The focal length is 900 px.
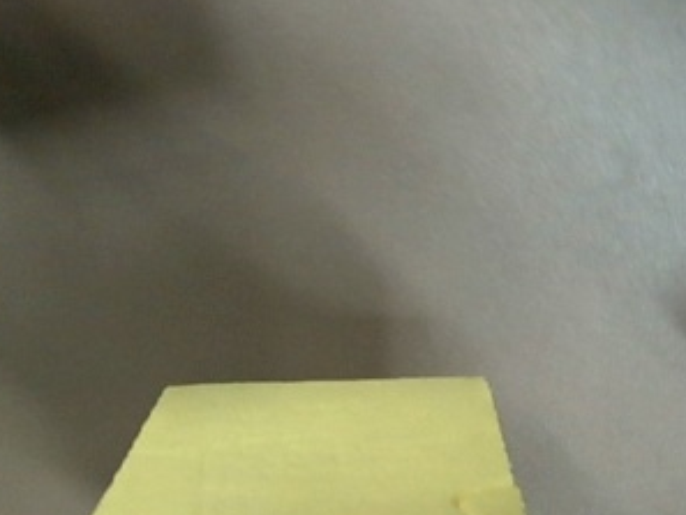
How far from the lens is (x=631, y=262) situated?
209 mm

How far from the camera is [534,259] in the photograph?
0.210 meters

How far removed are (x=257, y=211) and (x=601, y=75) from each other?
0.085 metres

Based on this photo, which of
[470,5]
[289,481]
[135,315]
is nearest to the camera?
[289,481]

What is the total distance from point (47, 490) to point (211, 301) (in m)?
0.068

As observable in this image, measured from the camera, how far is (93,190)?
21.5cm

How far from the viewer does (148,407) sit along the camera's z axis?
22.6cm

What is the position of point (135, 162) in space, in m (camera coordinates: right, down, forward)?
(-0.049, -0.022, 0.213)

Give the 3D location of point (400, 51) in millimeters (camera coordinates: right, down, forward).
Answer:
(13, -47, 203)

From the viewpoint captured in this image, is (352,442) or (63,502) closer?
(352,442)

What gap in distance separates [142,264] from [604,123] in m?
0.114

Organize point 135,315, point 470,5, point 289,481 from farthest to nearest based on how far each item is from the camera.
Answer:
1. point 135,315
2. point 470,5
3. point 289,481

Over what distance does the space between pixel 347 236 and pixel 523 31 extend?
0.203 ft

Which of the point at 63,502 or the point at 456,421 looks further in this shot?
the point at 63,502

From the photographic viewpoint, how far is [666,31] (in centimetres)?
19.7

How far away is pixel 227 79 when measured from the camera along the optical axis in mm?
207

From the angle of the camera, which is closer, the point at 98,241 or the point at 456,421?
the point at 456,421

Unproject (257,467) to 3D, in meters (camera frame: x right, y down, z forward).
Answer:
(-0.014, 0.034, 0.146)

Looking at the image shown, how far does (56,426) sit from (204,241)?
62 millimetres

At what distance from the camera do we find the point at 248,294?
218mm

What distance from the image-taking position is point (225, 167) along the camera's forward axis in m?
0.212

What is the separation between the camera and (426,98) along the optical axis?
20.4cm
